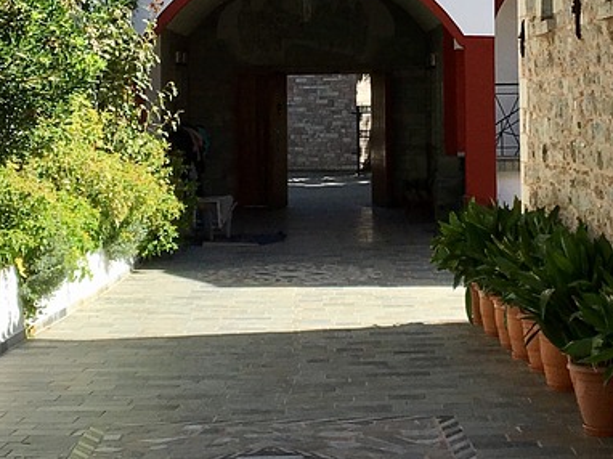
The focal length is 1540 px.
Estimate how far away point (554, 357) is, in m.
8.871
